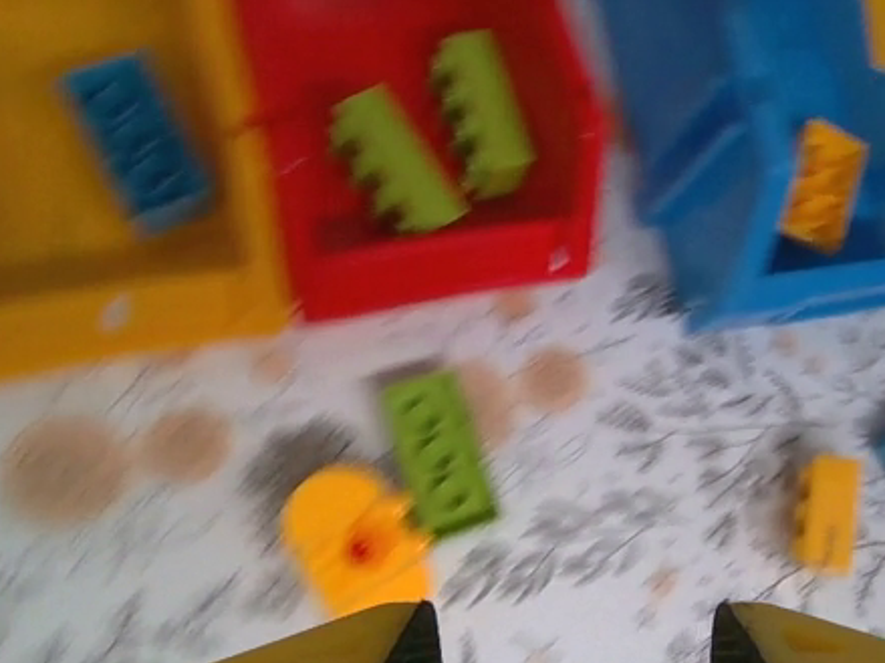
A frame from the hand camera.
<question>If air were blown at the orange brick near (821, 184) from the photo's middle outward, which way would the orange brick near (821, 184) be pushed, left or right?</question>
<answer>Right</answer>
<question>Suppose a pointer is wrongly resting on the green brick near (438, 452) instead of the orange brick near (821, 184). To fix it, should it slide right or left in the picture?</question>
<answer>Right</answer>
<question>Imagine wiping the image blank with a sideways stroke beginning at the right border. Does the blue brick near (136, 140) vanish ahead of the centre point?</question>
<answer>No</answer>
